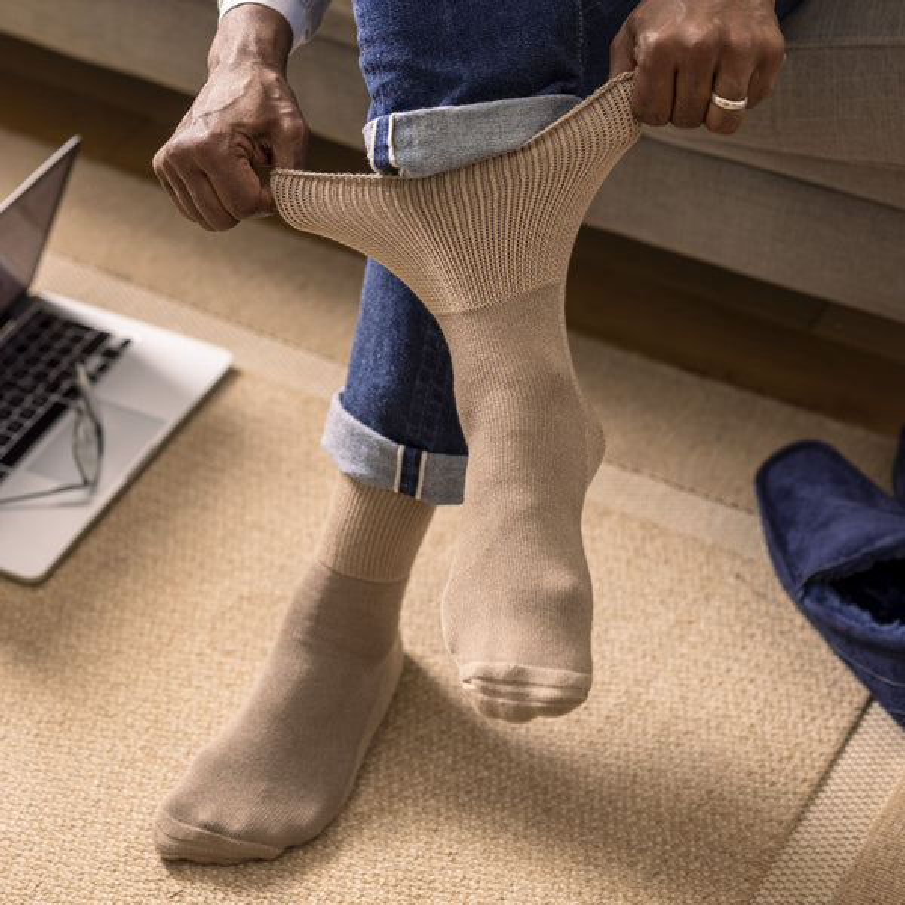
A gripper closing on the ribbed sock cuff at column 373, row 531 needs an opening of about 3.0 in.
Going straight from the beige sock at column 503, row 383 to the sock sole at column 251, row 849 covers 15.5 in.
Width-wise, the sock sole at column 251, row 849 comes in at 4.0 in.
